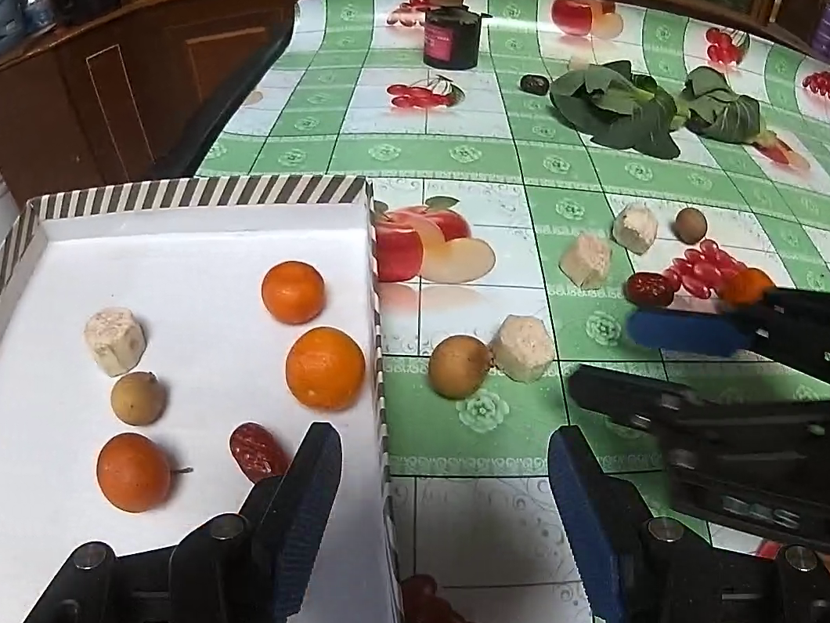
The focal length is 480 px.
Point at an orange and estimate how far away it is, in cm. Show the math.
Position in the image: (324, 370)
Edges: (306, 406), (343, 332)
Size in the image = sqrt((343 - 306)^2 + (406 - 332)^2) = 83 px
True size ≈ 3.4 cm
Depth = focal length * true size / size in the image = 480 * 3.4 / 83 = 19.7 cm
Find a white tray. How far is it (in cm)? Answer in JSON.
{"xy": [37, 426], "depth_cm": 17.0}
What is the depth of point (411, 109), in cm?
38.3
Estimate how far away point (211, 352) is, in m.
0.21
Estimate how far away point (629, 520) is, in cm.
8.0
